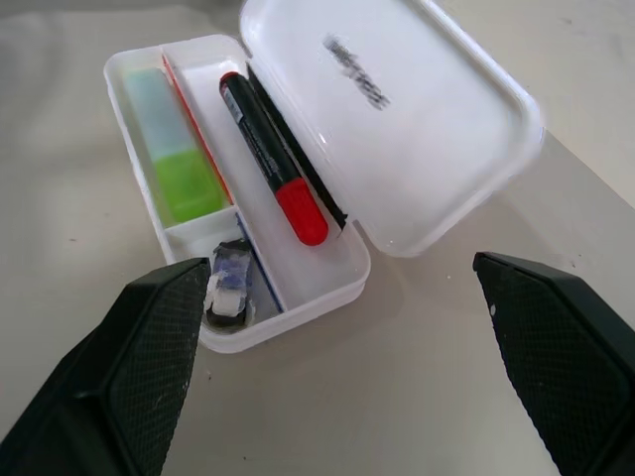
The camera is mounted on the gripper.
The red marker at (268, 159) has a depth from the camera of twenty-one centimetres.
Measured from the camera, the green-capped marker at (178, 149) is twenty-two centimetres away.
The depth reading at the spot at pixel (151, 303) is seven centimetres.
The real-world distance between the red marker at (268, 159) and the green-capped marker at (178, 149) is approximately five centimetres.
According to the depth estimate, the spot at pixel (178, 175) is twenty-one centimetres from the camera.
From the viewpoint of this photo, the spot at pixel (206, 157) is twenty-two centimetres away.
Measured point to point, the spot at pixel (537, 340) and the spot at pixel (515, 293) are one centimetre apart.
